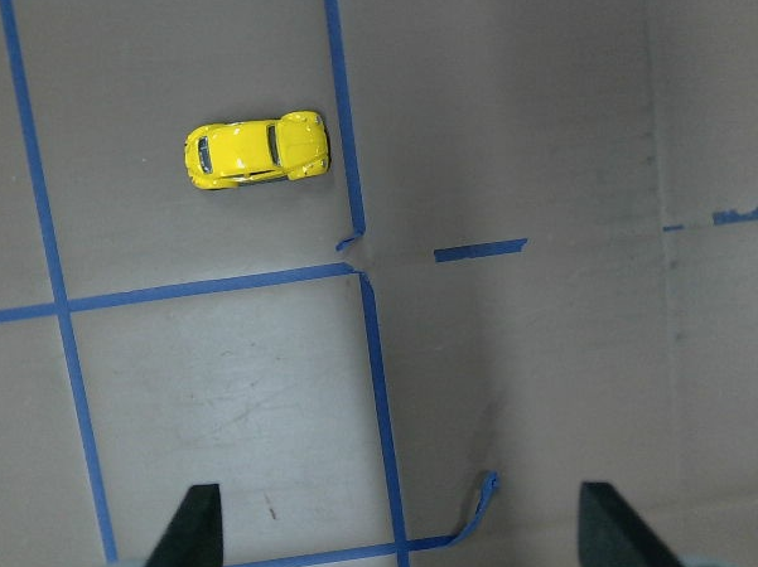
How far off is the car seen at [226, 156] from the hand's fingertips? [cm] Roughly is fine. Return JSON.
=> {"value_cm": 31}
